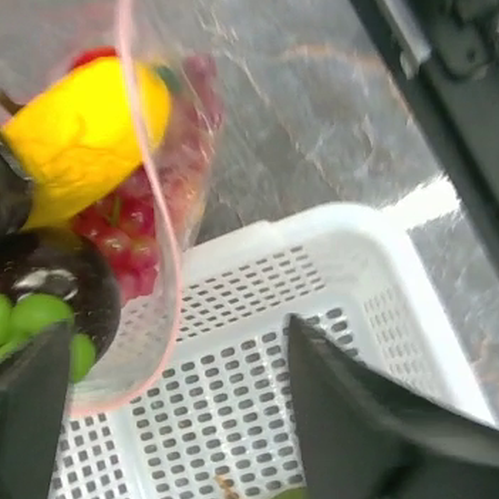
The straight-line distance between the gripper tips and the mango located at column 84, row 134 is 10.1 cm.
